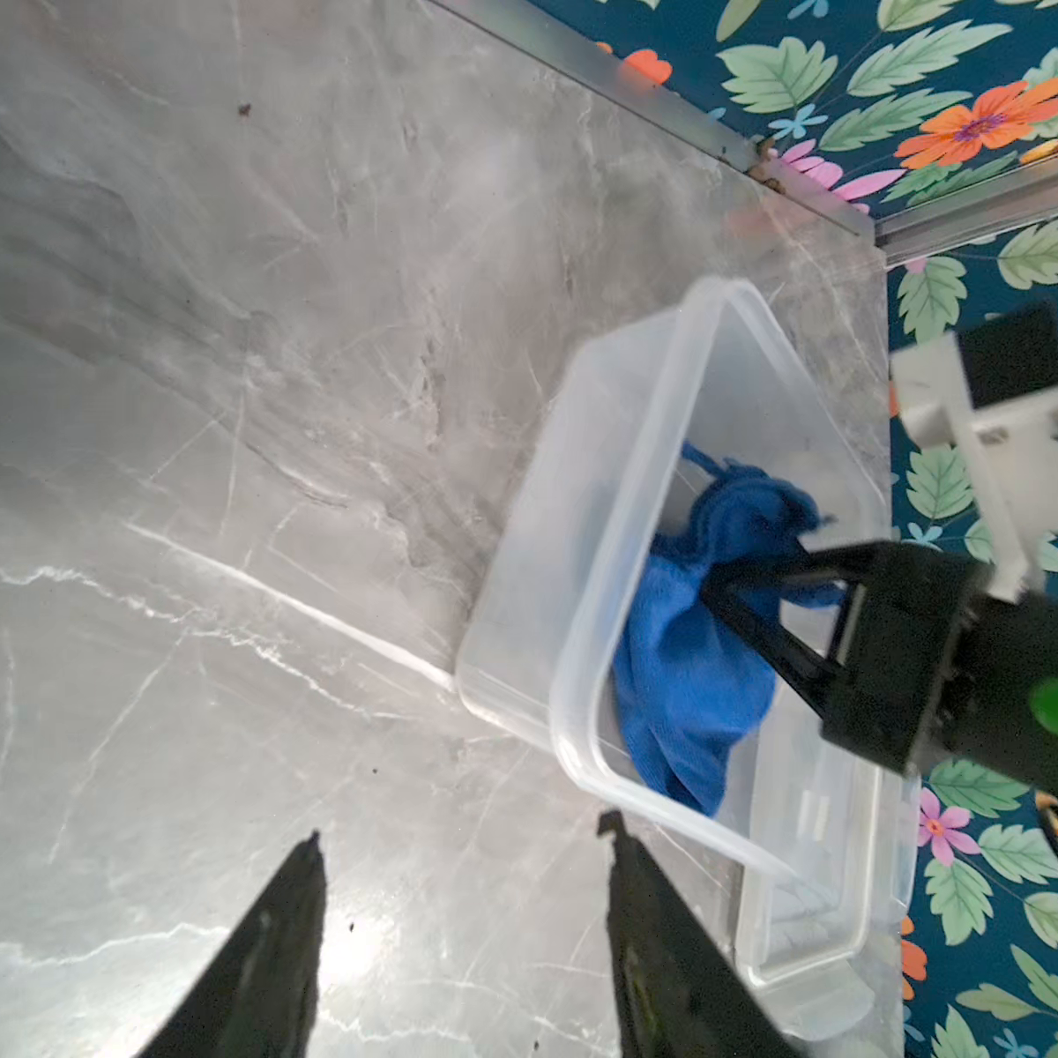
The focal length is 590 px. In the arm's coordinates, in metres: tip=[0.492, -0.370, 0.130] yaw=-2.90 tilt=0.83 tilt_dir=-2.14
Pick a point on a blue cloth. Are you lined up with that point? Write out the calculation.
Blue cloth: at (692, 685)
Where the gripper would land if lowered vertically: (262, 733)
Gap right in the picture: about 0.165 m
Gap up in the picture: about 0.001 m
Picture right, in the arm's axes = (cos(yaw), sin(yaw)) = (cos(-2.90), sin(-2.90)) = (-0.971, -0.239)
Picture up, in the arm's axes = (-sin(yaw), cos(yaw)) = (0.239, -0.971)
Move = gap right * picture right + gap up * picture up = 0.165 * (-0.971, -0.239) + 0.001 * (0.239, -0.971) = (-0.160, -0.040) m
Target = tip + move = (0.492, -0.370) + (-0.160, -0.040) = (0.332, -0.410) m
Distance to move = sqrt((-0.160)^2 + (-0.040)^2) = 0.165 m
Lined up (within 0.02 m)? 0.165 >= 0.02, so no
